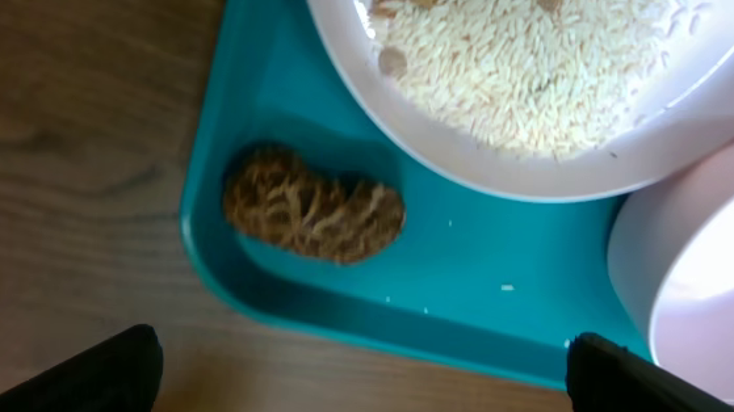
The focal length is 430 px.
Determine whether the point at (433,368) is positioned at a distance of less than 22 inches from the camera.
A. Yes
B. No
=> A
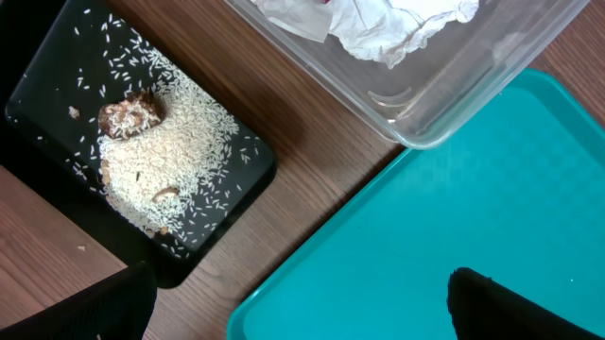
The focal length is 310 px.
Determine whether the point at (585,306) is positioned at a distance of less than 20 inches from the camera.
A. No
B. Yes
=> B
